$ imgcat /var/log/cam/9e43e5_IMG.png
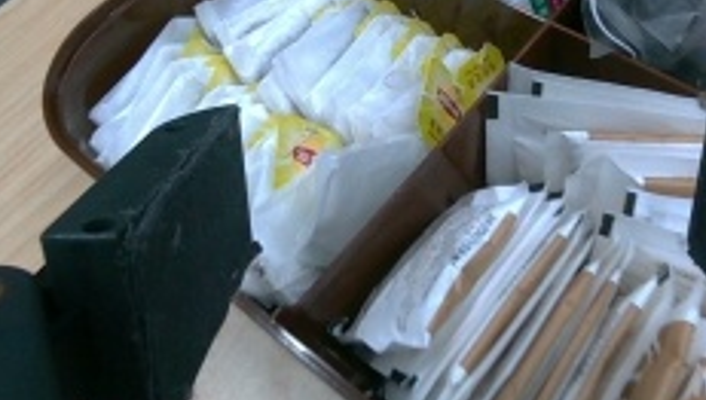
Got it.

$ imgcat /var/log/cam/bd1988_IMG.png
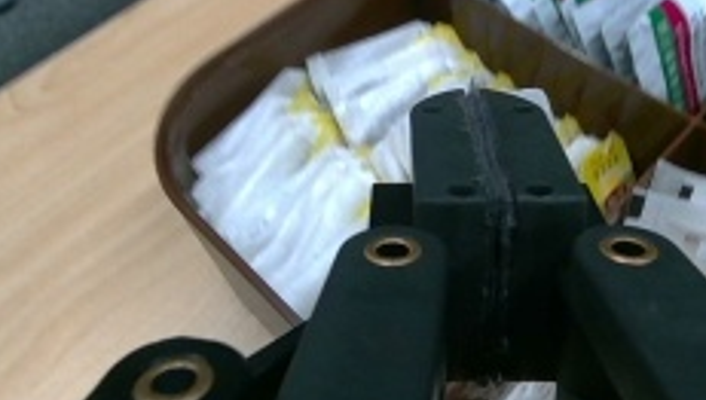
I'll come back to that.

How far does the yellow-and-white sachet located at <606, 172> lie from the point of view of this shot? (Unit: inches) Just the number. 8.2
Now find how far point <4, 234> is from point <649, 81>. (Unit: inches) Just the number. 9.7
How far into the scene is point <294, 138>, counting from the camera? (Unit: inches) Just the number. 9.1
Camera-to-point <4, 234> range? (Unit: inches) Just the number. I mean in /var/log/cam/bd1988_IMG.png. 10.8
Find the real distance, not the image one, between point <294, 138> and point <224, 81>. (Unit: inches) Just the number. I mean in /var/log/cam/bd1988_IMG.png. 1.2
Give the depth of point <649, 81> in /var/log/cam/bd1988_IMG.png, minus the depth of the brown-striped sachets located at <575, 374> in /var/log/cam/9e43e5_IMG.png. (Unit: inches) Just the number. 1.8
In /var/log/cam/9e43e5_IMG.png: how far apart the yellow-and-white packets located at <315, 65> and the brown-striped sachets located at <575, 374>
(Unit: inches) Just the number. 5.4
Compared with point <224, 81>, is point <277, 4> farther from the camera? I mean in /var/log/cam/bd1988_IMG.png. Yes
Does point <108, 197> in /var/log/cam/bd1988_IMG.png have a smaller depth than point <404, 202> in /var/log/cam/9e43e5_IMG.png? No
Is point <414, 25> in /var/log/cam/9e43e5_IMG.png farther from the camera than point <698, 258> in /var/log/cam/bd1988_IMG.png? Yes
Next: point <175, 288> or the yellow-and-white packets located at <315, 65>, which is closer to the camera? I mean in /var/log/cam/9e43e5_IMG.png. point <175, 288>
